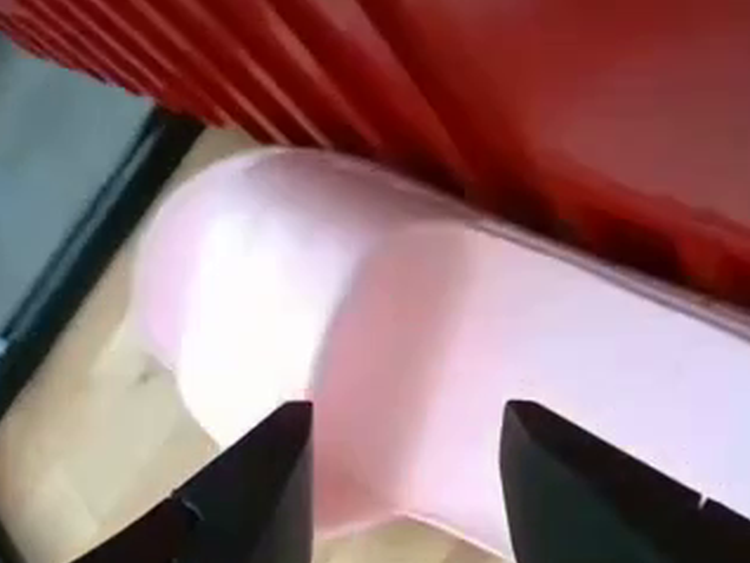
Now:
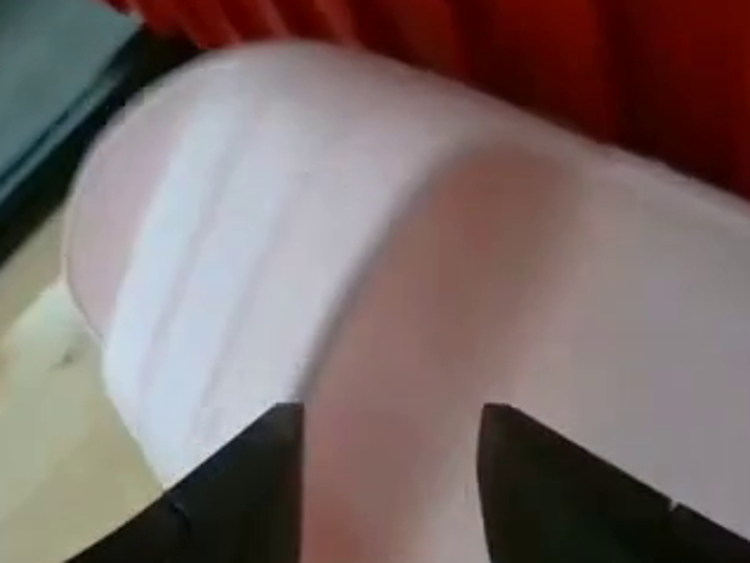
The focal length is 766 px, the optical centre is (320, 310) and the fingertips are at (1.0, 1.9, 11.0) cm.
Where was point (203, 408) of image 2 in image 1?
[250, 403]
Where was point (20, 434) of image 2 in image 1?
[117, 439]
